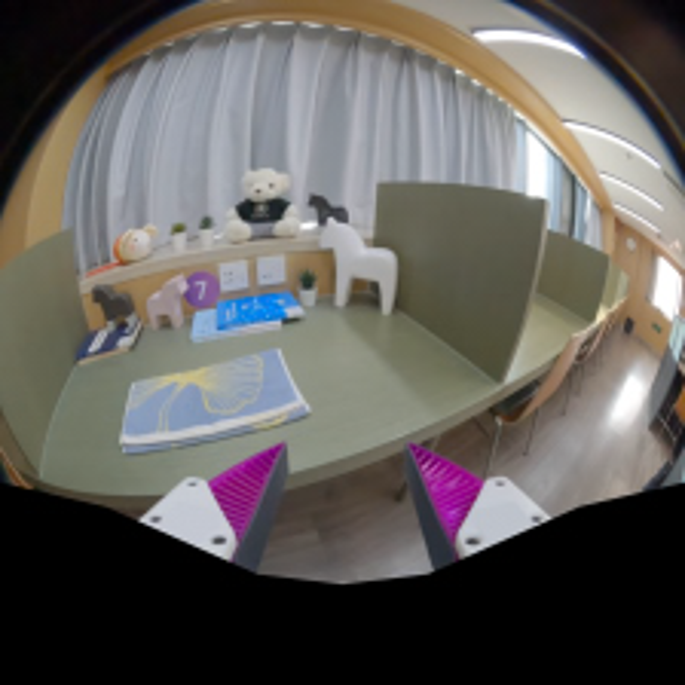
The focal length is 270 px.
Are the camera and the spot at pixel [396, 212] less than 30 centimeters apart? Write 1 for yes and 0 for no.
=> 0
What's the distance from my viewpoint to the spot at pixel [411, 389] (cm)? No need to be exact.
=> 50 centimeters.
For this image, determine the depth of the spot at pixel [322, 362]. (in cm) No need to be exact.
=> 57 centimeters.
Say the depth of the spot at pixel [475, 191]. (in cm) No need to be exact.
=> 44 centimeters.
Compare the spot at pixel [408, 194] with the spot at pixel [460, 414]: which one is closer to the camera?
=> The spot at pixel [460, 414].
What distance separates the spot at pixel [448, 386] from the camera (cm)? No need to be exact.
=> 51 centimeters.
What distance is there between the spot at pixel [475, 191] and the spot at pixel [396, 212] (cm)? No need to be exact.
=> 30 centimeters.
